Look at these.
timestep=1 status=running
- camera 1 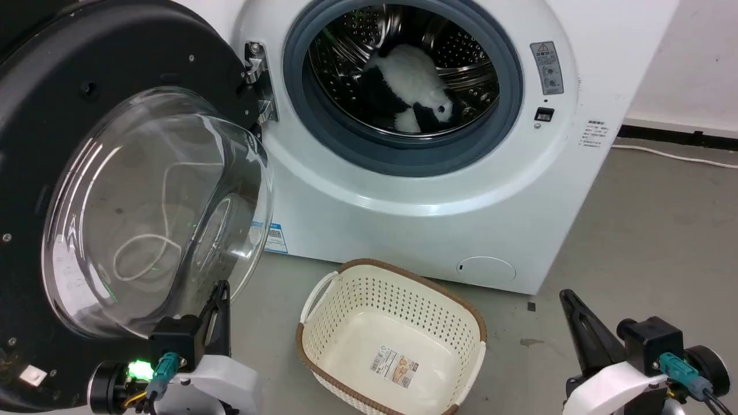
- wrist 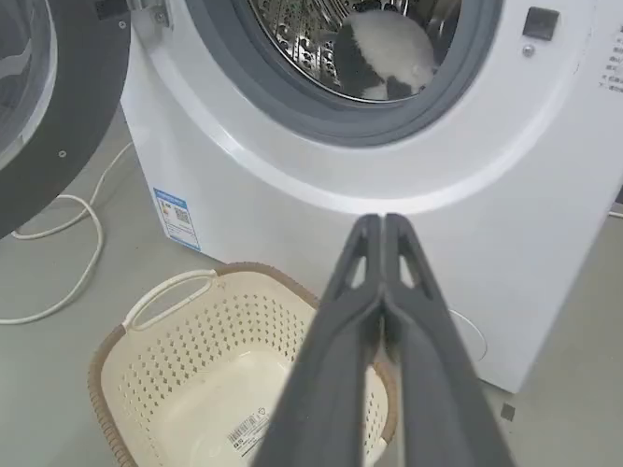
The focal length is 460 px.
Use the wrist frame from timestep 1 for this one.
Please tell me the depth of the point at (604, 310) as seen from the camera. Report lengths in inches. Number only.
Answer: 27.4
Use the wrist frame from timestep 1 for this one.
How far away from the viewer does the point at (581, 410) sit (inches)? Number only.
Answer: 23.2
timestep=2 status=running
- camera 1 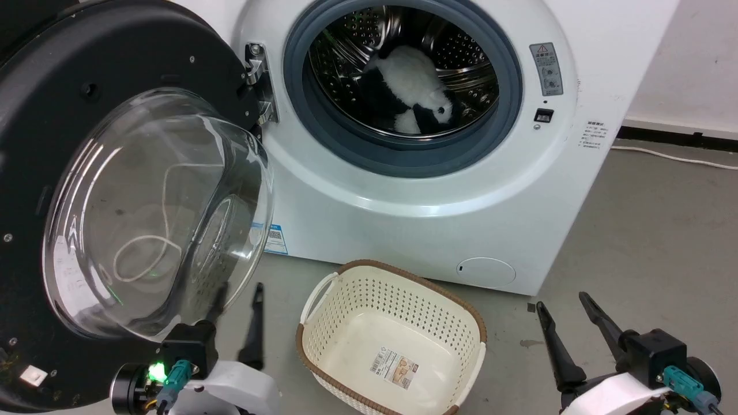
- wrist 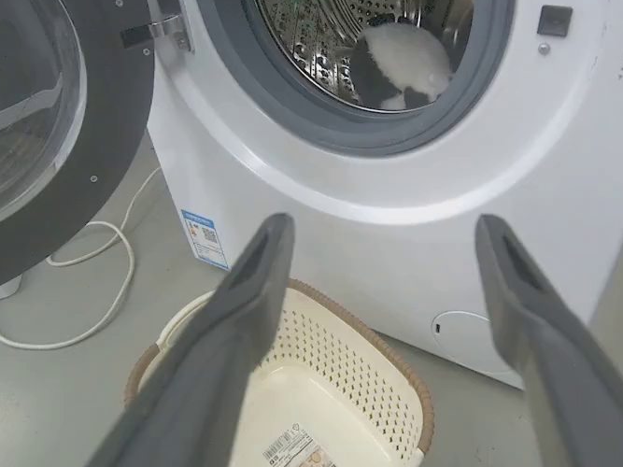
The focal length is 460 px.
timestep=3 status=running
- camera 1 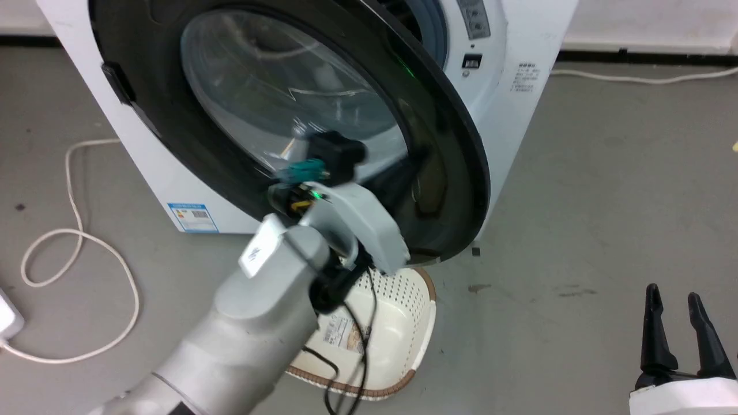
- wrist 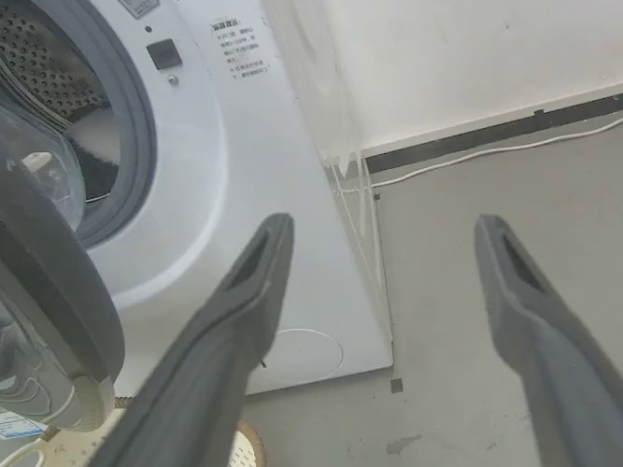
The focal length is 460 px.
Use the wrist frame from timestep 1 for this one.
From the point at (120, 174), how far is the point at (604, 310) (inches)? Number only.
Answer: 39.0
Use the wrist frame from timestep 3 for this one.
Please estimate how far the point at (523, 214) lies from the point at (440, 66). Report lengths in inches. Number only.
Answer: 13.7
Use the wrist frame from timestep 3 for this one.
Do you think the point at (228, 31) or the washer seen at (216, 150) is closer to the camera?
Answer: point at (228, 31)
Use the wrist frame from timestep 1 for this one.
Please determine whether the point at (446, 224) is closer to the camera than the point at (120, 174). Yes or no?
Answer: Yes
